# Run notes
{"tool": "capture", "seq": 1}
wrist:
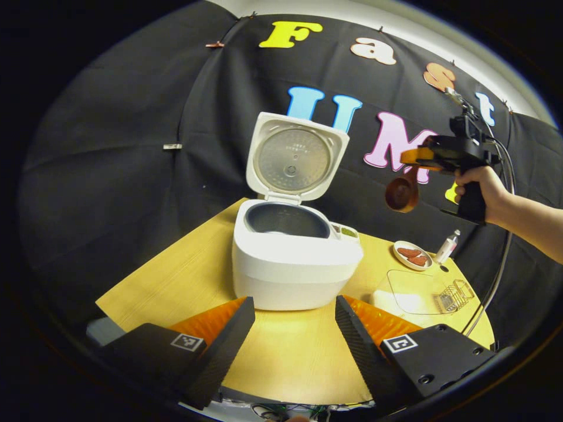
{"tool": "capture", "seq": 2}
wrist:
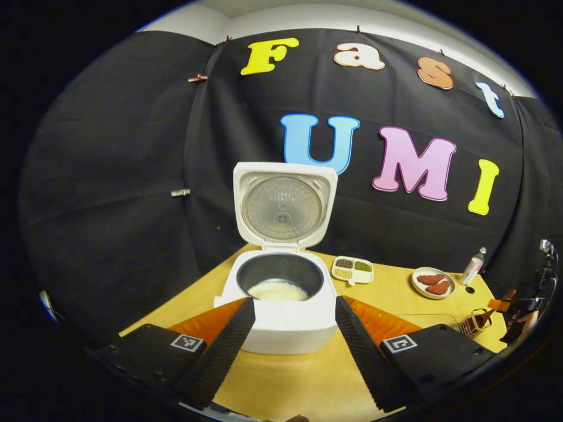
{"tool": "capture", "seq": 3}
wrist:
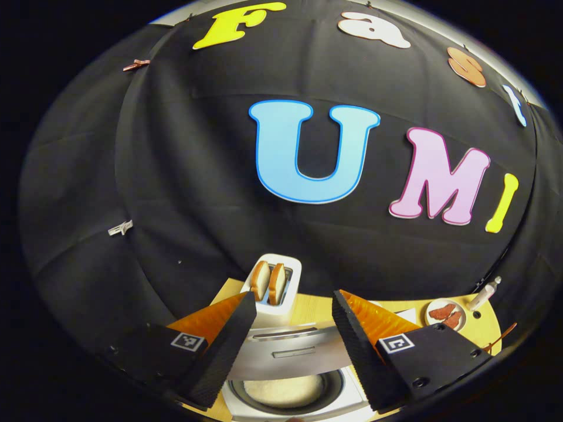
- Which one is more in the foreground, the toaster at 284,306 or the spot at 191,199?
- the toaster at 284,306
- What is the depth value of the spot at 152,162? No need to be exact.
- about 500 millimeters
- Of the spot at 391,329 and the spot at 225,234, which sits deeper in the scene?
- the spot at 225,234
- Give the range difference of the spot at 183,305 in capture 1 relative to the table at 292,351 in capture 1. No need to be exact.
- about 46 millimeters
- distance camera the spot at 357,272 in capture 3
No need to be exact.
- about 564 millimeters
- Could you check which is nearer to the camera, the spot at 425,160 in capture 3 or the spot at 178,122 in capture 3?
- the spot at 425,160 in capture 3
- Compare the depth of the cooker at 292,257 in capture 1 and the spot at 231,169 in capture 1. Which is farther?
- the spot at 231,169 in capture 1
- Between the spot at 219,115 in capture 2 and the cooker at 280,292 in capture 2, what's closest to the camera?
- the cooker at 280,292 in capture 2
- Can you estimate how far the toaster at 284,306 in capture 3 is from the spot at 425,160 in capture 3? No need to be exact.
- about 564 millimeters
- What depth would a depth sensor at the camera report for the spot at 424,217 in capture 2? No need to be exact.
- about 630 millimeters
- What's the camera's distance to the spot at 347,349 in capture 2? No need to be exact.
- about 309 millimeters
